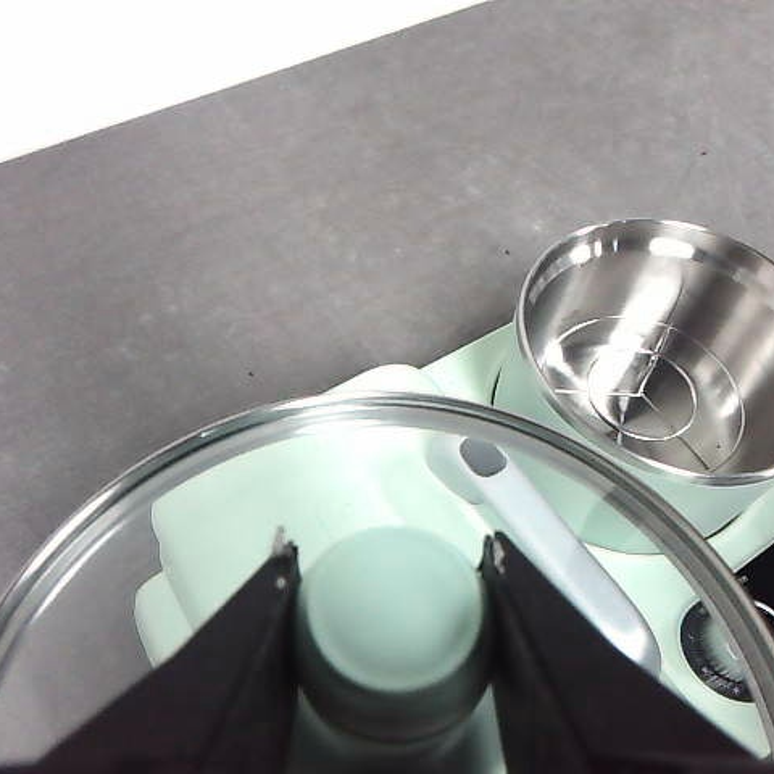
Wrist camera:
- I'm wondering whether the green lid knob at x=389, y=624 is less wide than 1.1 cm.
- no
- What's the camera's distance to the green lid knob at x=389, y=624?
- I'd say 97 mm.
